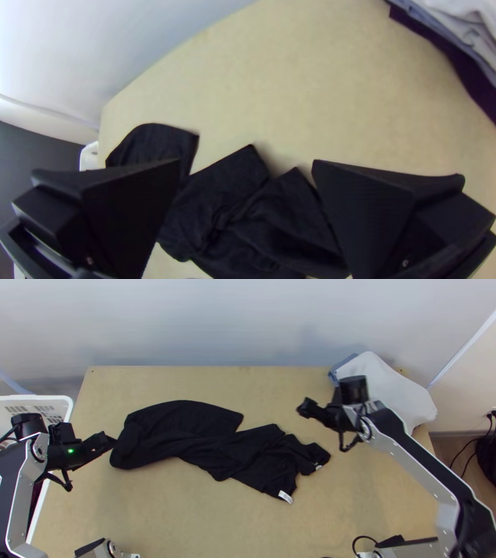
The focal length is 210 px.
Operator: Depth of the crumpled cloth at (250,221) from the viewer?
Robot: 0.238 m
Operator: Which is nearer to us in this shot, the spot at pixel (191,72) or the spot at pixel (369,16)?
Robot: the spot at pixel (369,16)
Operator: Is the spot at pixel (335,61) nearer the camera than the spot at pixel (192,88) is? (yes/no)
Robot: yes
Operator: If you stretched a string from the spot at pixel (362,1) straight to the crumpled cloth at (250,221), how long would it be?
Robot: 0.332 m
